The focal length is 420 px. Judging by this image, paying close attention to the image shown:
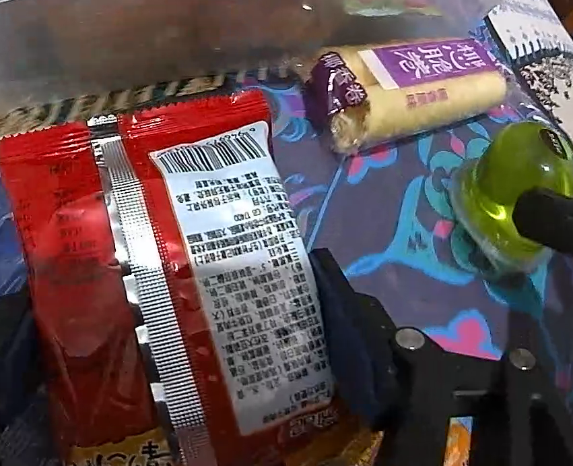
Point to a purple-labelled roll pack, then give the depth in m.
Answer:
[410, 97], 0.151 m

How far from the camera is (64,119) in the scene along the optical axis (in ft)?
0.436

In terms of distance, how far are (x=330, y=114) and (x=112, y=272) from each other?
10.0 centimetres

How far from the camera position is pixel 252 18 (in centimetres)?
12.5

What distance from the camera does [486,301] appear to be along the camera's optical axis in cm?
15.5

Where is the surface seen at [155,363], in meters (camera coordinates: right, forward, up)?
(-0.028, 0.089, -0.031)

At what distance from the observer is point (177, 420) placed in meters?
0.088

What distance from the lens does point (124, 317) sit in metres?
0.089

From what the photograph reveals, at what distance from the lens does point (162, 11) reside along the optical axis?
10.5cm

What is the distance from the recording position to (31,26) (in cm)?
8.8

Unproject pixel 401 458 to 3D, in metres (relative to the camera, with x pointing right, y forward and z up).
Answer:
(0.021, 0.059, -0.037)

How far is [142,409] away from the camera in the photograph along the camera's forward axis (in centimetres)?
8.5

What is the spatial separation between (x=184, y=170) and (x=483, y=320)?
12.9 cm

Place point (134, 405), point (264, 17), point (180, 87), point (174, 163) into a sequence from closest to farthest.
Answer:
point (134, 405)
point (174, 163)
point (264, 17)
point (180, 87)

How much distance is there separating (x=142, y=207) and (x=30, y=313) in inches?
1.50

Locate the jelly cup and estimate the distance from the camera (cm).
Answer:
(520, 163), 13.1 cm

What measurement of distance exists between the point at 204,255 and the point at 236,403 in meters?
0.037

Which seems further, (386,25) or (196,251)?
(386,25)

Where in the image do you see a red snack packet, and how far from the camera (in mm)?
[167,286], 94 mm

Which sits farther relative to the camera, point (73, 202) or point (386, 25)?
point (386, 25)

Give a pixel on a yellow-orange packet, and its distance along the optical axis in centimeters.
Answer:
[330, 455], 10.0 centimeters
